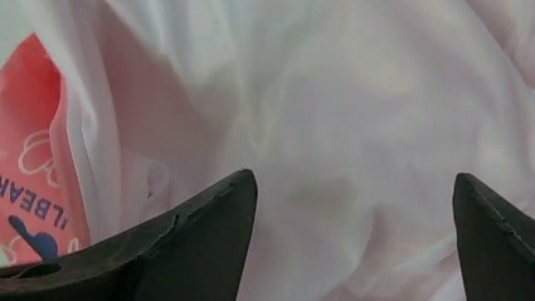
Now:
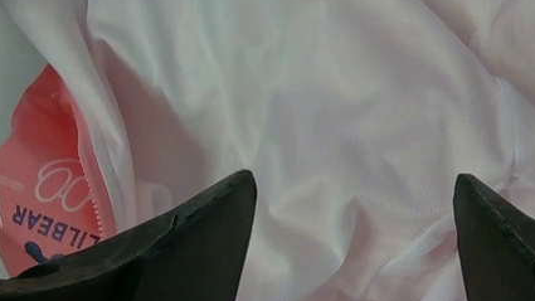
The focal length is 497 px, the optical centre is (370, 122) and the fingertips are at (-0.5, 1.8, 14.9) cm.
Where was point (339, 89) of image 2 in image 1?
[366, 81]
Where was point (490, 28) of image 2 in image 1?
[528, 34]
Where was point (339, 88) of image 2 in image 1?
[366, 80]
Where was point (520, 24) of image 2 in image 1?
out of view
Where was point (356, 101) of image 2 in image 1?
[384, 96]
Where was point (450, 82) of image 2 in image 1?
[485, 88]
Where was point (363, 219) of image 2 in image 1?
[379, 222]
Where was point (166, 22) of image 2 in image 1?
out of view
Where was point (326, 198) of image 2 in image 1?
[343, 197]
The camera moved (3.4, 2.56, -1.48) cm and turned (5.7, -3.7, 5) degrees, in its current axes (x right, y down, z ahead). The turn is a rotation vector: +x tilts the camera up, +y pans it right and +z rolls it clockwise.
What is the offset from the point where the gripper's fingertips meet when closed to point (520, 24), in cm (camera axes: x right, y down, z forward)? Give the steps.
In image 1: out of view, so can't triangulate
Depth ≈ 28.9 cm
Right of the camera = (x - centre x) × depth / focal length = (520 - 370) × 28.9 / 497 = 8.7 cm
Down from the camera = (y - centre y) × depth / focal length = (24 - 122) × 28.9 / 497 = -5.7 cm
From the fingertips = (right, down, depth) - fingertips = (8.7, -5.7, 28.9) - (-0.5, 1.8, 14.9) = (9.2, -7.5, 14.0) cm
If I closed now, would that point be between the fingertips? no
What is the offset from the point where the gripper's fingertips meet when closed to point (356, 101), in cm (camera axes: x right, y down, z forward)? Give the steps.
In image 1: (384, 96)
Lens distortion: small
With the camera's turn undone = (384, 96) rotated by (-5.7, 3.7, -5) degrees = (416, 143)
Disparity in x = 416 - 356 = 60 px
Pixels from centre = 416 - 370 = 46 px
Depth = (focal length × move right - pixels from centre × move ahead) / disparity = (497 × 3.4 - 46 × (-1.48)) / 60 = (1689.8 - (-68.08)) / 60 = 1757.88 / 60 = 29.3 cm
Right of the camera = (x - centre x) × depth / focal length = (356 - 370) × 29.3 / 497 = -0.8 cm
Down from the camera = (y - centre y) × depth / focal length = (101 - 122) × 29.3 / 497 = -1.2 cm
From the fingertips = (right, down, depth) - fingertips = (-0.8, -1.2, 29.3) - (-0.5, 1.8, 14.9) = (-0.3, -3.0, 14.4) cm
If I closed now, would that point be between the fingertips? no
